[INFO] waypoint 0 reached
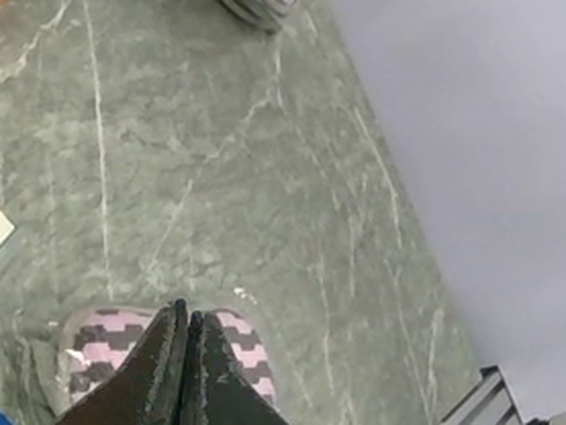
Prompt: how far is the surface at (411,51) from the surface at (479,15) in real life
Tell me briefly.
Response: About 7.8 centimeters.

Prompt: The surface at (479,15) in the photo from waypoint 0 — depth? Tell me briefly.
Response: That's 82.9 centimeters.

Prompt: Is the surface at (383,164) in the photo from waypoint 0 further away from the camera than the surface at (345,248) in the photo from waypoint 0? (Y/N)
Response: Y

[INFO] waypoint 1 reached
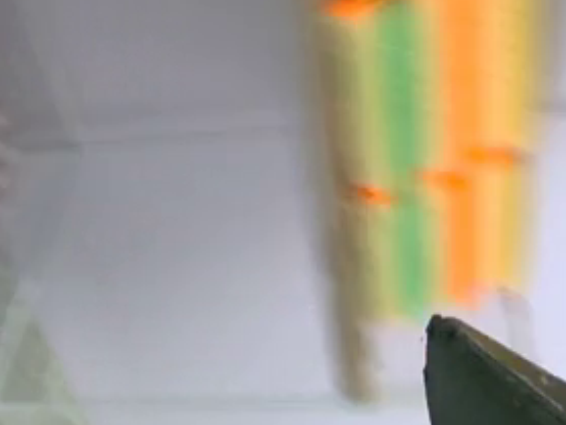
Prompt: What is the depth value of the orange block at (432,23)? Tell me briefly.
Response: 25.9 centimeters, roughly.

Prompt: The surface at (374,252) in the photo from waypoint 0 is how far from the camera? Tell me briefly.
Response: About 75.7 centimeters from the camera.

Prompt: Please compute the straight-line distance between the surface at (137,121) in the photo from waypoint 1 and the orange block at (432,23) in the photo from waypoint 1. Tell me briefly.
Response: That's roughly 27.1 centimeters.

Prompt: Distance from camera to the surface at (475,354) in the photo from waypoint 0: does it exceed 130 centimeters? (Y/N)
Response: N

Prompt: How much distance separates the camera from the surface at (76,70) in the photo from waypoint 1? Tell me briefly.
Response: Its depth is about 46.9 centimeters.

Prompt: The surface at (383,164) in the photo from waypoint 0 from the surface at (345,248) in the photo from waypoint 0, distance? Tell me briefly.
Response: About 15.7 centimeters.

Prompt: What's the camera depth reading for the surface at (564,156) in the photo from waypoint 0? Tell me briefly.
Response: 80.7 centimeters, roughly.

